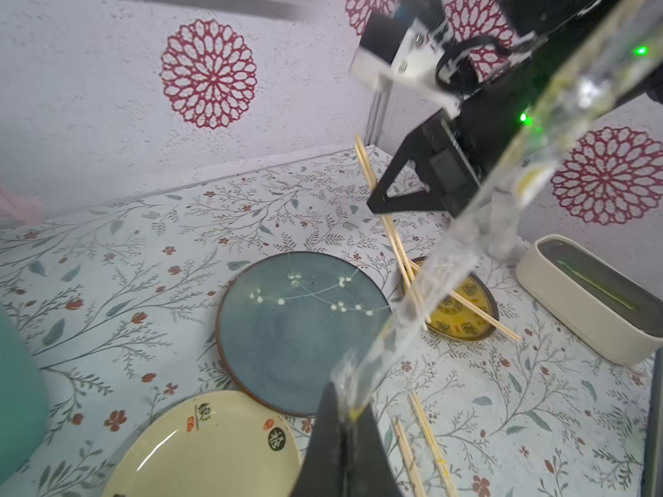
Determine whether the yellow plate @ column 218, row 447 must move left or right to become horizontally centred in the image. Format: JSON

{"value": "right"}

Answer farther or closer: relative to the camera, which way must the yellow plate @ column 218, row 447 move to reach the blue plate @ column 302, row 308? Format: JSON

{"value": "farther"}

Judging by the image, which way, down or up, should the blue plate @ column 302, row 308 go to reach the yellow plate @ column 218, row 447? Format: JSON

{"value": "down"}

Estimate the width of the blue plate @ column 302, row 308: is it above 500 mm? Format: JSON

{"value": false}

